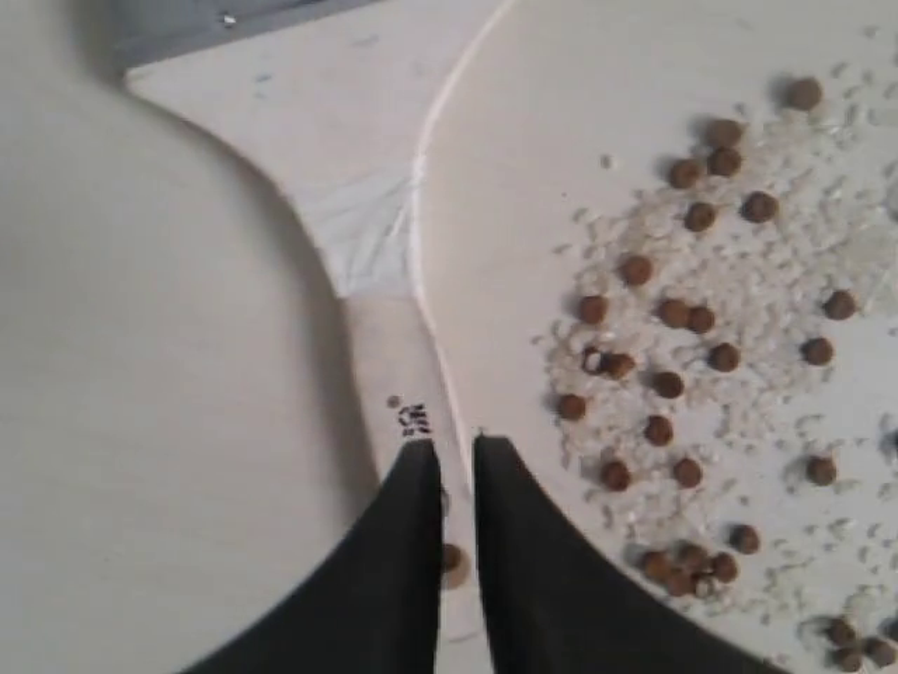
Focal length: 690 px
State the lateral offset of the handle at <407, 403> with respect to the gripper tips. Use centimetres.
1.2 cm to the left
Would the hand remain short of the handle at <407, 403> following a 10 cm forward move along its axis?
no
